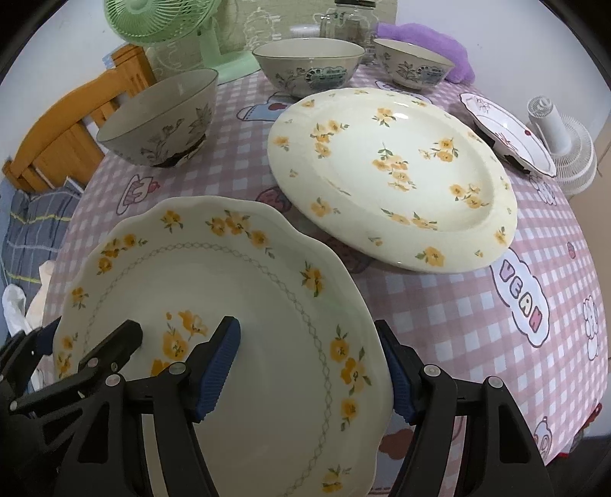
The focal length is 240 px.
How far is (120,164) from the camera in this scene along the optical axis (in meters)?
0.209

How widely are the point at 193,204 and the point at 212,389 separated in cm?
10.3

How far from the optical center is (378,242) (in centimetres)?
11.2

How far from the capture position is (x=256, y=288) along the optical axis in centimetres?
12.6

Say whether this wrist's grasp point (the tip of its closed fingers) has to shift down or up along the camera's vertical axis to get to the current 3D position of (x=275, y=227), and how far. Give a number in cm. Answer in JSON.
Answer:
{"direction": "up", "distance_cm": 5.4}

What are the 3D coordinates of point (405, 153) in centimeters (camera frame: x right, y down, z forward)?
(9.0, -9.6, 17.9)

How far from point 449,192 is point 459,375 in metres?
0.137

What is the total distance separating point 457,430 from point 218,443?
5.60 inches

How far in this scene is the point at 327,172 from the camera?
155mm

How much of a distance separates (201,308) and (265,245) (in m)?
0.054

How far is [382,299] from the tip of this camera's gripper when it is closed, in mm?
48

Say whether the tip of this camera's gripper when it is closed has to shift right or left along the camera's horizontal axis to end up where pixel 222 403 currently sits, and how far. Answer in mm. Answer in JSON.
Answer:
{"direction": "left", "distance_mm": 45}

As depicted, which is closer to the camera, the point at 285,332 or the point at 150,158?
the point at 285,332

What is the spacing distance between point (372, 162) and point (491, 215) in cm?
10.2

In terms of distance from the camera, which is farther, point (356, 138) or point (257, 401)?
point (356, 138)

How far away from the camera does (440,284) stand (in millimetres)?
135

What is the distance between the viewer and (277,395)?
106 mm

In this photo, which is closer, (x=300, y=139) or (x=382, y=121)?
(x=300, y=139)

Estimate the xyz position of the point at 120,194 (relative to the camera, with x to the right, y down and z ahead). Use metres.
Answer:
(-0.193, -0.071, 0.185)

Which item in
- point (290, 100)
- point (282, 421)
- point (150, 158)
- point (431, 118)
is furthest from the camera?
point (290, 100)

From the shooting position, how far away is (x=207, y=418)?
0.101 metres

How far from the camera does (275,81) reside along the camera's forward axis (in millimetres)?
199

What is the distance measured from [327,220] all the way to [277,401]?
0.316 feet

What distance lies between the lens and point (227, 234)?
0.129 meters

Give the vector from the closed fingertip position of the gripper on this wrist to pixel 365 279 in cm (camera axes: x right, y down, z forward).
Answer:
(3.6, -2.6, 1.0)

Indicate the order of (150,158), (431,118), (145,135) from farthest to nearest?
1. (431,118)
2. (150,158)
3. (145,135)

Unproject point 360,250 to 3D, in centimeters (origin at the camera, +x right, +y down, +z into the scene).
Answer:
(2.8, -0.6, 11.2)
